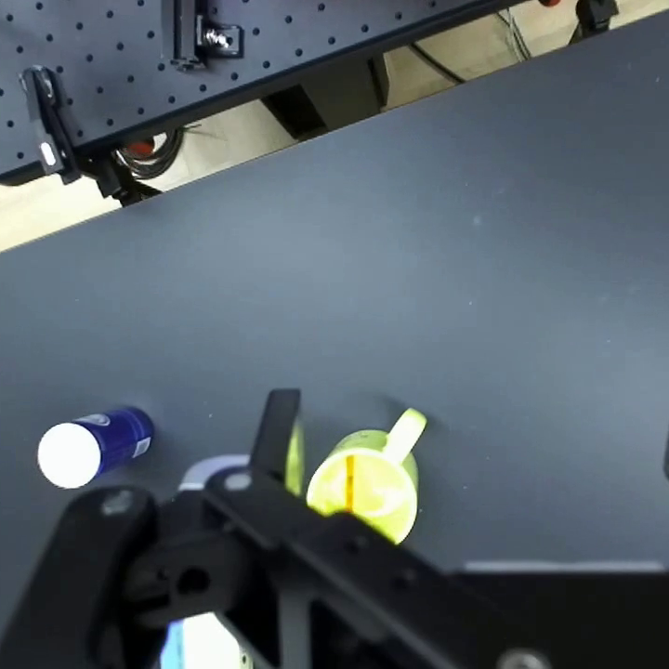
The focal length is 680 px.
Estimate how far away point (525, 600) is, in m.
0.088
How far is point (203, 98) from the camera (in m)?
0.599
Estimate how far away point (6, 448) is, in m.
0.667
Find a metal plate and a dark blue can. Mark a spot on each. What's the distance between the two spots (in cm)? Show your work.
Metal plate: pixel (132, 96), depth ≈ 60.5 cm
Dark blue can: pixel (99, 439), depth ≈ 55.4 cm
Offset across the image ≈ 29.8 cm
Depth offset = 60.5 - 55.4 = 5.1 cm
Straight-line distance = sqrt(offset across the image^2 + depth offset^2) = sqrt(29.8^2 + 5.1^2) = 30.2 cm
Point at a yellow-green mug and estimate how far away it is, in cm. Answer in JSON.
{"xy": [363, 484], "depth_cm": 55.5}
